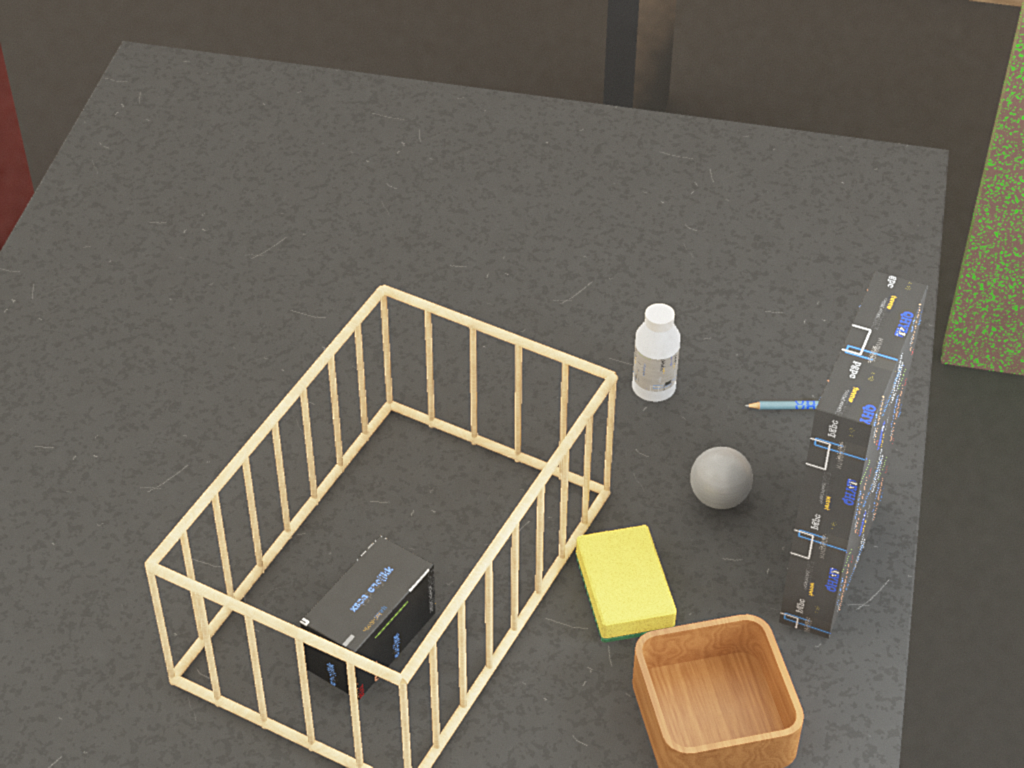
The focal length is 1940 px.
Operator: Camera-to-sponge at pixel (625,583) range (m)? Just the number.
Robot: 1.88
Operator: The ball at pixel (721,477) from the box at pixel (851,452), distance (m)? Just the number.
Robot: 0.27
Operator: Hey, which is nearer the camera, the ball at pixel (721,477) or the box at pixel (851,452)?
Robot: box
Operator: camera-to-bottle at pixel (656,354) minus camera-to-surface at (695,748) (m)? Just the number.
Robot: 0.32
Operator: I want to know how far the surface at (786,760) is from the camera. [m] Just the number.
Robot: 1.77
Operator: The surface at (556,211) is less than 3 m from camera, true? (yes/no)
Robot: Yes
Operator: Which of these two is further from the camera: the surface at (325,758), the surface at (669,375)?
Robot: surface at (669,375)
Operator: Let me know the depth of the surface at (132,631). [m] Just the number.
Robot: 1.88
